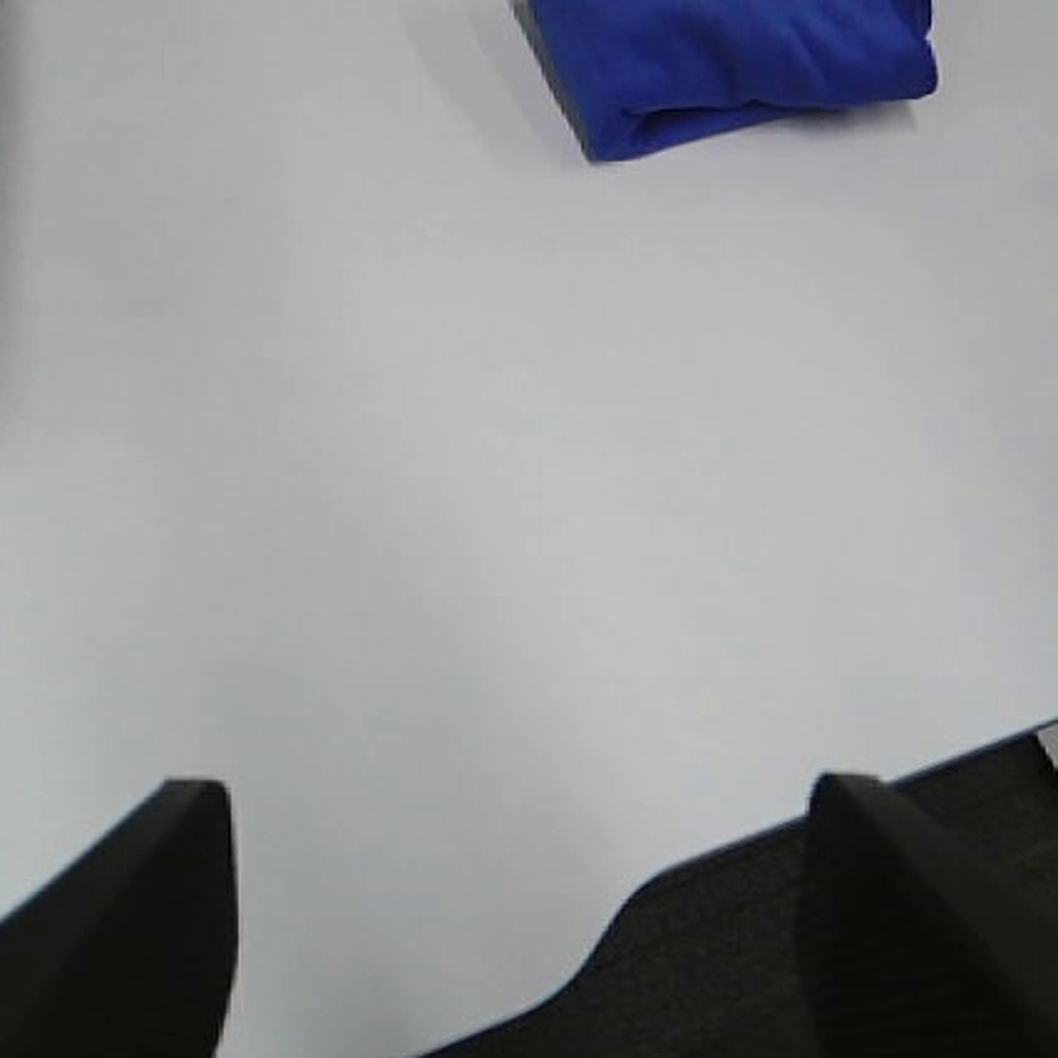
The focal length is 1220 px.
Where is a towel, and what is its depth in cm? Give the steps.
Location: (656, 73)
Edges: (557, 79), (935, 79)
Apparent size = 935 - 557 = 378 px
True size ~ 16.8 cm
Depth = focal length * true size / apparent size = 1220 * 16.8 / 378 = 54.2 cm
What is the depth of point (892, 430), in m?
0.501
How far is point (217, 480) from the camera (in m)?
0.456
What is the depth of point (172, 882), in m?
0.099
